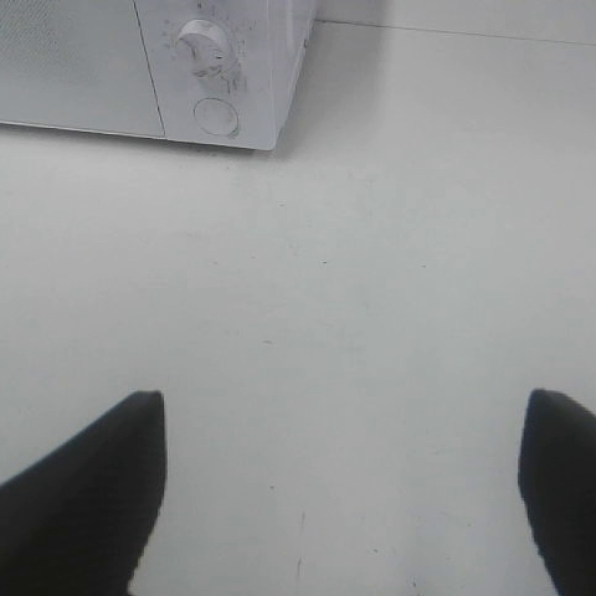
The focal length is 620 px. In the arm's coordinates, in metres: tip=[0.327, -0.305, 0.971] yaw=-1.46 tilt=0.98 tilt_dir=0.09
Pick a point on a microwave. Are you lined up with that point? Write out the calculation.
Microwave: at (188, 71)
Going straight down, the gripper lands: below the image
Offset right in the image ≈ -0.105 m
Offset up in the image ≈ 0.352 m
Image right, in the arm's axes = (cos(yaw), sin(yaw)) = (cos(-1.46), sin(-1.46)) = (0.111, -0.994)
Image up, in the arm's axes = (-sin(yaw), cos(yaw)) = (0.994, 0.111)
Move = offset right * image right + offset up * image up = -0.105 * (0.111, -0.994) + 0.352 * (0.994, 0.111) = (0.338, 0.143) m
New position = tip + move = (0.327, -0.305) + (0.338, 0.143) = (0.665, -0.162) m
Length of the move = sqrt(0.338^2 + 0.143^2) = 0.367 m
Lined up (within 0.02 m)? 0.367 >= 0.02, so no
